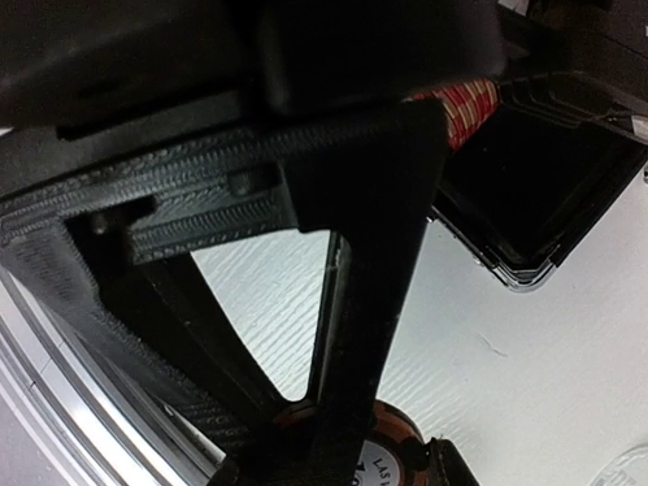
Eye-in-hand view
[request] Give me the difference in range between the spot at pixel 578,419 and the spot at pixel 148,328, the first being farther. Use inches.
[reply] 4.6 inches
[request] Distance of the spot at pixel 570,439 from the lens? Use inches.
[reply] 7.3 inches
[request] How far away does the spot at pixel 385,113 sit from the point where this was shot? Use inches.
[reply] 1.9 inches
